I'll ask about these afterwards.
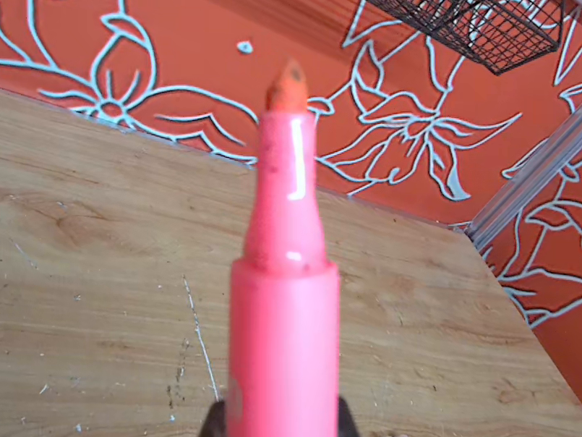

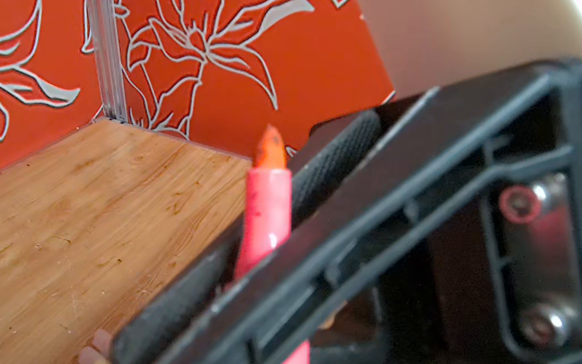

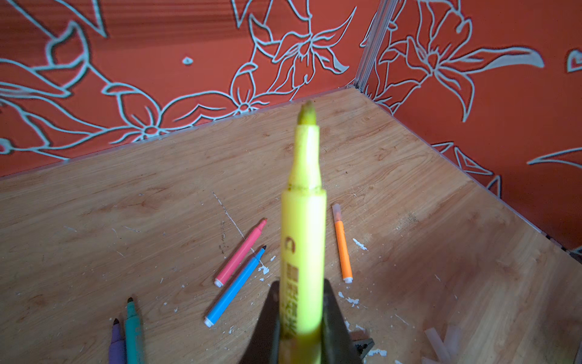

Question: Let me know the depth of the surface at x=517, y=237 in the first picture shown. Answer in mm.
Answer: 904mm.

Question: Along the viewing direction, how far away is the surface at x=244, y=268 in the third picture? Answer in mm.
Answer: 314mm.

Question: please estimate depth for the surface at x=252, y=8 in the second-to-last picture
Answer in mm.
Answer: 627mm.

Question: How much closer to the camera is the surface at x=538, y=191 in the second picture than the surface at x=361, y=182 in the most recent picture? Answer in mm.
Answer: 401mm.

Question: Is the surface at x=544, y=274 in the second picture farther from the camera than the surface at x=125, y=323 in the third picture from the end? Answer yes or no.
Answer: No.

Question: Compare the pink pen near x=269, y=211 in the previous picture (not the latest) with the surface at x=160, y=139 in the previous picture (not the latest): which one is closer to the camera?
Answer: The pink pen near x=269, y=211 in the previous picture (not the latest).

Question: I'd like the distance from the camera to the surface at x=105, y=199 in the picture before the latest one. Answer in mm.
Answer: 522mm.

